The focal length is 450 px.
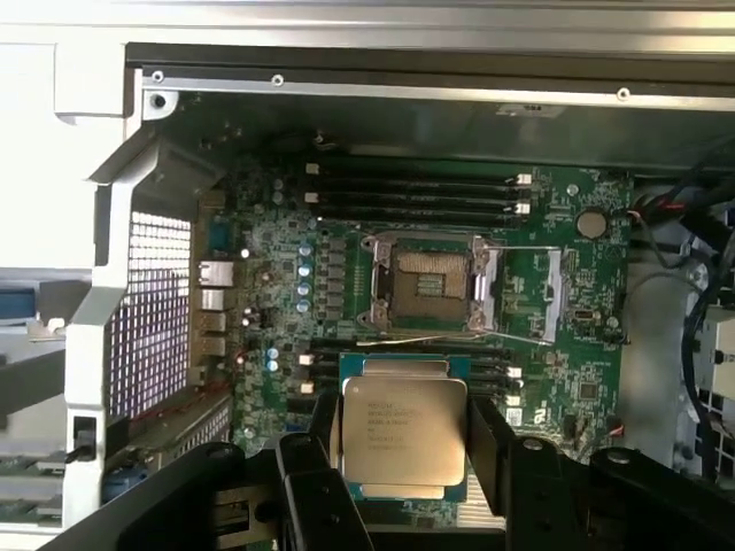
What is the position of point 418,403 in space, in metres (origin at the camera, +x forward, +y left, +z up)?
(0.136, -0.016, -0.037)

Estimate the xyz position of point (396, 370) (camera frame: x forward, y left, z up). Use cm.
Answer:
(14.2, -1.0, -2.8)

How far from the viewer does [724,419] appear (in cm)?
26.4

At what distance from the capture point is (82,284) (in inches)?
14.28

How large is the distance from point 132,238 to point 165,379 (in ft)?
0.332

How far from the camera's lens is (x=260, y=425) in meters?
0.348

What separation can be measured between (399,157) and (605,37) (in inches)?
7.03

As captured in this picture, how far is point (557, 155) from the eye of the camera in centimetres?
30.9

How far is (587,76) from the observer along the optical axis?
0.179m

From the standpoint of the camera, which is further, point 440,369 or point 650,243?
point 650,243

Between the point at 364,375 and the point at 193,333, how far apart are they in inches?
8.43

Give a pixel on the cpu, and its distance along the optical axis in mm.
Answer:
[404, 431], 136 mm

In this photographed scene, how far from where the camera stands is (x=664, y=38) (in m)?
0.169

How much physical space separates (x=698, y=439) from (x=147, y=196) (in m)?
0.379

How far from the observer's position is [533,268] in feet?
1.102

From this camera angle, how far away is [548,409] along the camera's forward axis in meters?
0.339

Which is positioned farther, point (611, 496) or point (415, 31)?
point (415, 31)

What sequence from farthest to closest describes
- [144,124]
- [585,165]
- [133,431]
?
[585,165], [133,431], [144,124]
